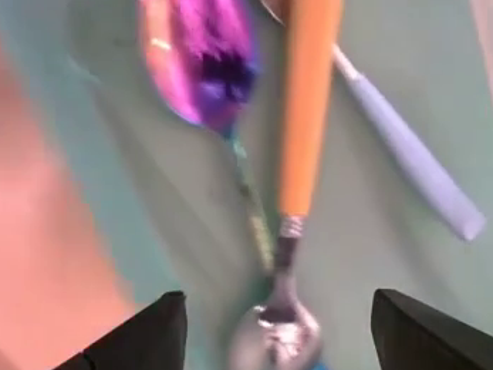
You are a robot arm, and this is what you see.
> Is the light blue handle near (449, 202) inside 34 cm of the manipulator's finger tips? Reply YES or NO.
YES
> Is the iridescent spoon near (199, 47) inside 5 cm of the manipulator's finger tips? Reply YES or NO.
NO
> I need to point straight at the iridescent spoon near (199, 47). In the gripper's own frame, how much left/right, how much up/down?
left: 2.8 cm, up: 6.2 cm
